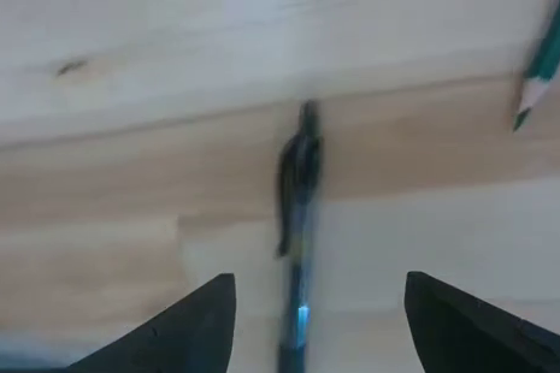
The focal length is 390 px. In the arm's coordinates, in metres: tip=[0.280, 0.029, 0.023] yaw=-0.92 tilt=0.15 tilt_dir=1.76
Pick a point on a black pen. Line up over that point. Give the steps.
Black pen: pixel (298, 260)
Where the gripper would land: (324, 240)
Error right in the image ~ -0.009 m
Error up in the image ~ -0.008 m
Image right, in the arm's axes = (cos(yaw), sin(yaw)) = (cos(-0.92), sin(-0.92)) = (0.606, -0.796)
Image up, in the arm's axes = (-sin(yaw), cos(yaw)) = (0.796, 0.606)
Move = error right * image right + error up * image up = -0.009 * (0.606, -0.796) + (-0.008) * (0.796, 0.606) = (-0.012, 0.002) m
Goal = tip + move = (0.280, 0.029) + (-0.012, 0.002) = (0.268, 0.031) m
Length of the move = sqrt((-0.012)**2 + 0.002**2) = 0.012 m
Lined up before the move (within 0.02 m)? 0.012 < 0.02, so yes
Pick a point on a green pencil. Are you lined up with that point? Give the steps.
Green pencil: pixel (548, 59)
Where the gripper would land: (324, 240)
Error right in the image ~ 0.067 m
Error up in the image ~ 0.061 m
Image right, in the arm's axes = (cos(yaw), sin(yaw)) = (cos(-0.92), sin(-0.92)) = (0.606, -0.796)
Image up, in the arm's axes = (-sin(yaw), cos(yaw)) = (0.796, 0.606)
Move = error right * image right + error up * image up = 0.067 * (0.606, -0.796) + 0.061 * (0.796, 0.606) = (0.089, -0.016) m
Goal = tip + move = (0.280, 0.029) + (0.089, -0.016) = (0.369, 0.013) m
Length of the move = sqrt(0.089**2 + (-0.016)**2) = 0.090 m
Lined up (within 0.02 m)? 0.090 >= 0.02, so no
